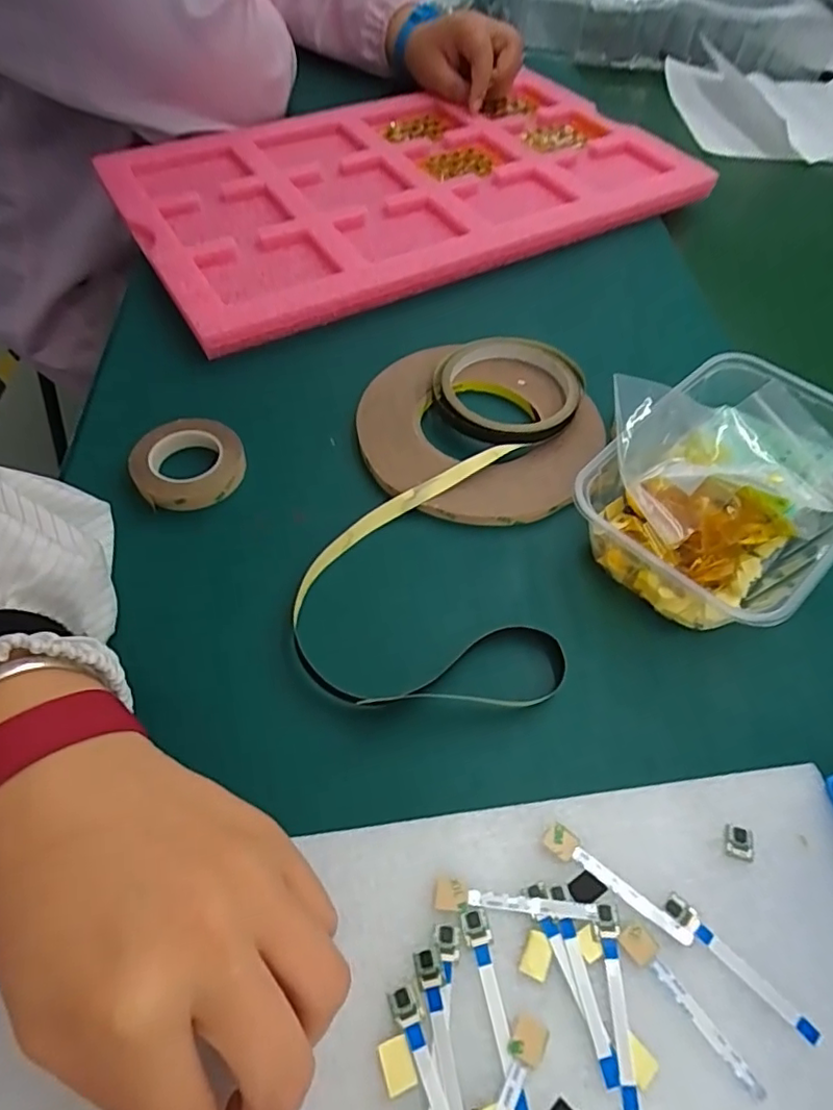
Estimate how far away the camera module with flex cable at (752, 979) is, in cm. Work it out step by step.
Opposite edges: (666, 899), (820, 1039)
Physical size ~ 7.6 cm
Apparent size = sqrt((820 - 666)**2 + (1039 - 899)**2) = 208 px
Focal length ~ 600 px
Depth = focal length * physical size / apparent size = 600 * 7.6 / 208 = 21.9 cm
